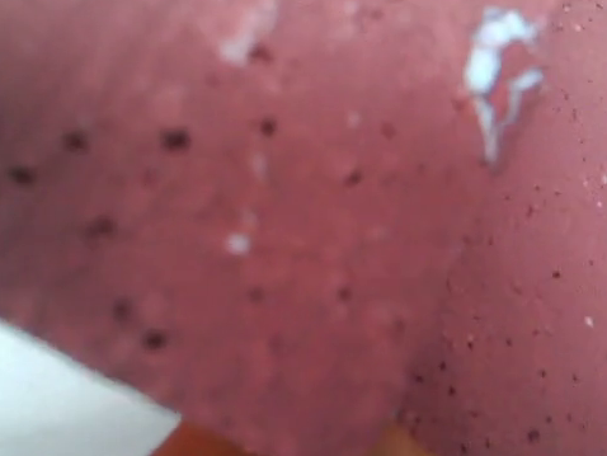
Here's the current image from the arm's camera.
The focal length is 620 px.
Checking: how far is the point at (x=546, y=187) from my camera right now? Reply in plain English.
Close to 0.129 m.

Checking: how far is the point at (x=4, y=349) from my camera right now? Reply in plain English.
Close to 0.125 m.

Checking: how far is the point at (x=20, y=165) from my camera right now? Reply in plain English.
Close to 0.040 m.

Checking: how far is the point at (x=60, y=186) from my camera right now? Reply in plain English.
Close to 0.041 m.

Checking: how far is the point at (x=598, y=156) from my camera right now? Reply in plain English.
Close to 0.136 m.

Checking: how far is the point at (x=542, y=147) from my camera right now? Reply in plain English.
Close to 0.130 m.

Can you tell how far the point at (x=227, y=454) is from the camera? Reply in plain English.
The depth is 0.073 m.

